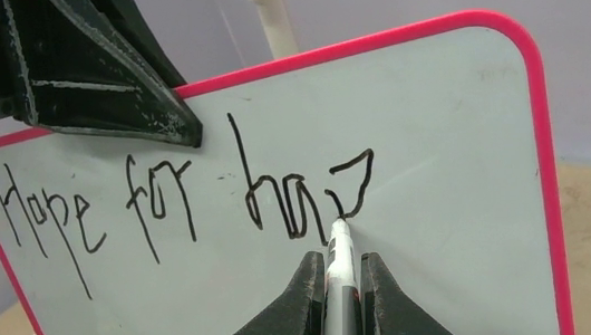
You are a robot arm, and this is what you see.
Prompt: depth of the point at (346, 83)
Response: 20.6 cm

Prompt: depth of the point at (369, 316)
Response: 10.8 cm

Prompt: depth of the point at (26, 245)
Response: 32.8 cm

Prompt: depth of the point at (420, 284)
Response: 21.3 cm

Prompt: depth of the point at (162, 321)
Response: 29.4 cm

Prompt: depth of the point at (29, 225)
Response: 32.2 cm

